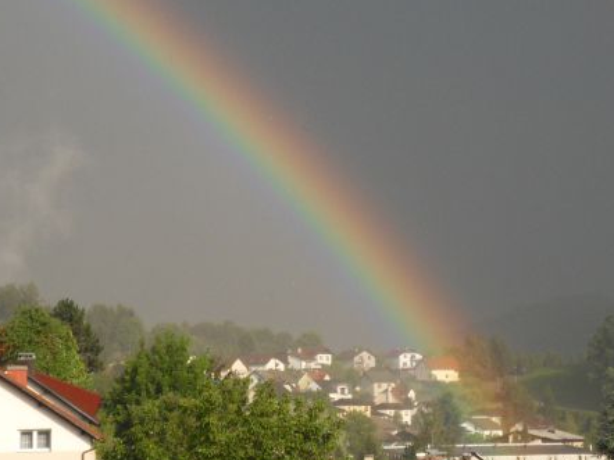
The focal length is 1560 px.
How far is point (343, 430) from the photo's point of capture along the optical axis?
45.1 meters

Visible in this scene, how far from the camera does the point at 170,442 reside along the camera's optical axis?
144ft

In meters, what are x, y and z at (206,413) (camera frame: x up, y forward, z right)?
(-4.91, 42.37, -2.68)

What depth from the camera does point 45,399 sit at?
69713 millimetres

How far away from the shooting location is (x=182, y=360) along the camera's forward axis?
259 ft

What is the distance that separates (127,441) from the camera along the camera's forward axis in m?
56.4

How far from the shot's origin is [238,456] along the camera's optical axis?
40.9 meters

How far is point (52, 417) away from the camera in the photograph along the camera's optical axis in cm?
6979

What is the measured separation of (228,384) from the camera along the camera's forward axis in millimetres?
44689

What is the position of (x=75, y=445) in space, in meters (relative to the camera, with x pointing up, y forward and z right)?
(-9.44, 69.96, -10.11)

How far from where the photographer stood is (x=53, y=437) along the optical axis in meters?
69.8

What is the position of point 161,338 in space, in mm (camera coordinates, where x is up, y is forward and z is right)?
(-5531, 80858, -7385)
